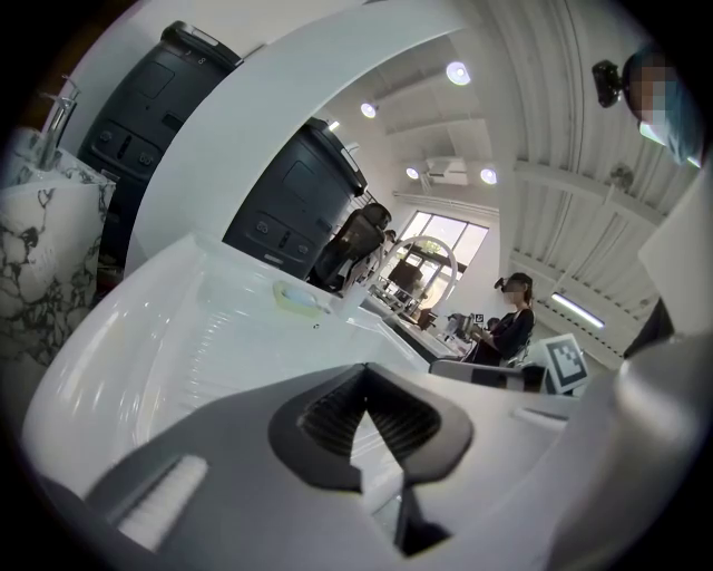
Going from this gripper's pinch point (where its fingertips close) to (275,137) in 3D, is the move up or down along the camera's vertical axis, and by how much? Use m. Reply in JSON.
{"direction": "up", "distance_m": 0.378}

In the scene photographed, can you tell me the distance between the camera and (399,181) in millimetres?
5604

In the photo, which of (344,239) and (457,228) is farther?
(457,228)

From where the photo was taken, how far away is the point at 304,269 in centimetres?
86.0

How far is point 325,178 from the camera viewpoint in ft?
2.182

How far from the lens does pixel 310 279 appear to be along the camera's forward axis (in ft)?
4.319

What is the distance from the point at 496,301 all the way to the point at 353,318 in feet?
15.613

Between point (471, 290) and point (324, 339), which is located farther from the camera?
point (471, 290)

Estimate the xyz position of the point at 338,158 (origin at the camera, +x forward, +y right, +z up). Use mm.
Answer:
(621, -80, 549)

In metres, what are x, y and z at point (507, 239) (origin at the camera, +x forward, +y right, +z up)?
(2.167, 2.475, 0.774)

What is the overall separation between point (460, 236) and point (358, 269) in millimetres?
5011

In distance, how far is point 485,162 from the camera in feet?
10.725

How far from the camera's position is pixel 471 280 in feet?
13.974

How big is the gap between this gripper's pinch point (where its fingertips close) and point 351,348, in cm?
43.9

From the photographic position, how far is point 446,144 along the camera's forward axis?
354.9cm

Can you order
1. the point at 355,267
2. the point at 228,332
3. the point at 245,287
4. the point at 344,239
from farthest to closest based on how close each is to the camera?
the point at 355,267, the point at 344,239, the point at 245,287, the point at 228,332

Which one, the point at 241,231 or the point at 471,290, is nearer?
the point at 241,231

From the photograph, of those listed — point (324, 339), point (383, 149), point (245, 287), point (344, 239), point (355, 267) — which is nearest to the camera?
point (245, 287)

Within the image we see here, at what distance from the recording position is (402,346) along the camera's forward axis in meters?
0.553

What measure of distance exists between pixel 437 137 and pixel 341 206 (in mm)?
5159

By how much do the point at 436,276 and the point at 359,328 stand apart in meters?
5.219

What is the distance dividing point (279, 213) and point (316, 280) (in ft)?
2.431

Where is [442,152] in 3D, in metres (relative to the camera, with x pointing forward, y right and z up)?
(3.858, 2.531, 3.953)

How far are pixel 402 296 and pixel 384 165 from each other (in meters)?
4.714

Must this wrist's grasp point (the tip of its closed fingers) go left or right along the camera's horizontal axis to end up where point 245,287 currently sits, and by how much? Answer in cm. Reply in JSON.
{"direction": "left", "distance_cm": 22.1}

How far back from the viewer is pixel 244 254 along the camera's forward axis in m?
0.338

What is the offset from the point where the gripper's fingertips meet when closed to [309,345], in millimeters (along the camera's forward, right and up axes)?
(305, -132, -100)
